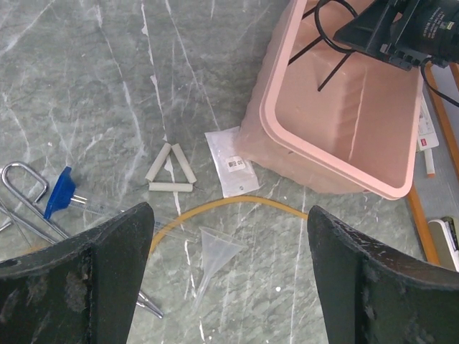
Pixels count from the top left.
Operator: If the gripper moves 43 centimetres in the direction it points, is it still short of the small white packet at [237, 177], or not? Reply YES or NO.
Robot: NO.
